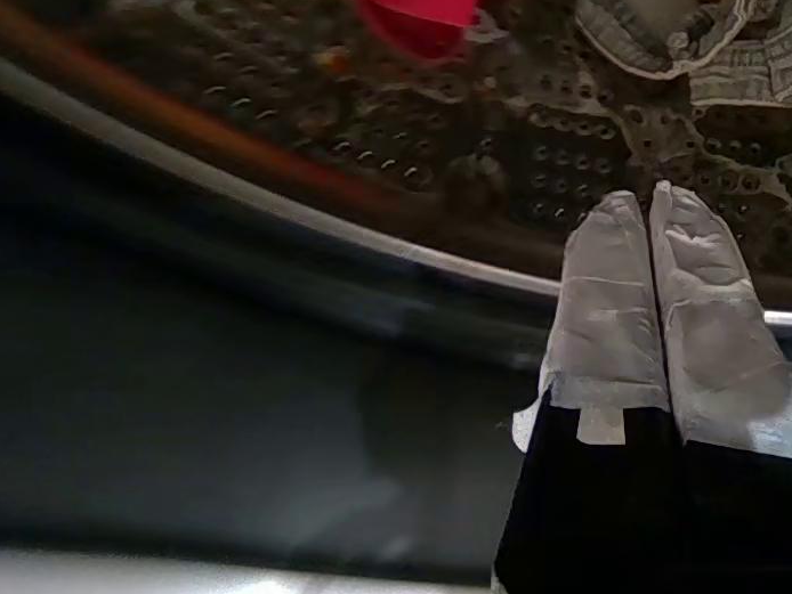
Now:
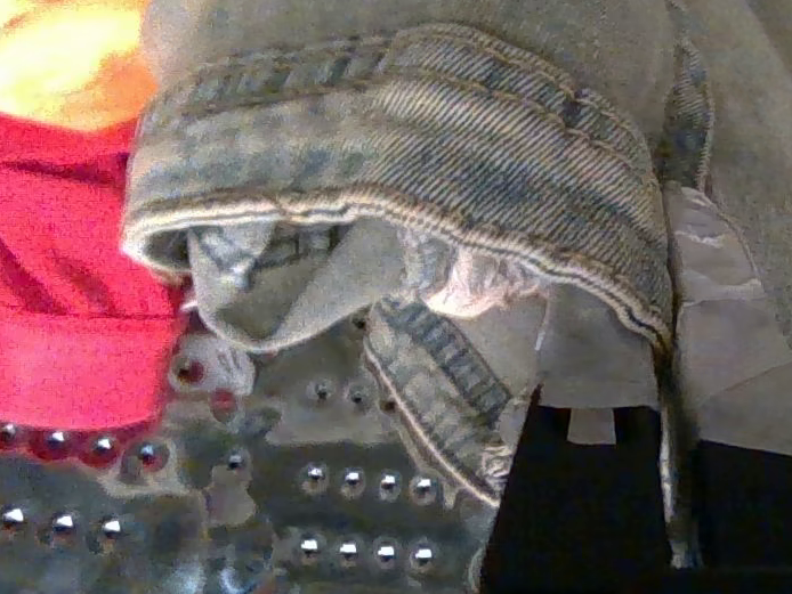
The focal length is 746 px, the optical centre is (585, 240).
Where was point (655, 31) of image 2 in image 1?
out of view
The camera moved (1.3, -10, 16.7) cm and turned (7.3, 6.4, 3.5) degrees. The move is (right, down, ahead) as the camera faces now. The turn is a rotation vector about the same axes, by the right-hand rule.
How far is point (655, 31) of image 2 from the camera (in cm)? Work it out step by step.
Same point in image 1: out of view, so can't triangulate
Depth ≈ 16.3 cm
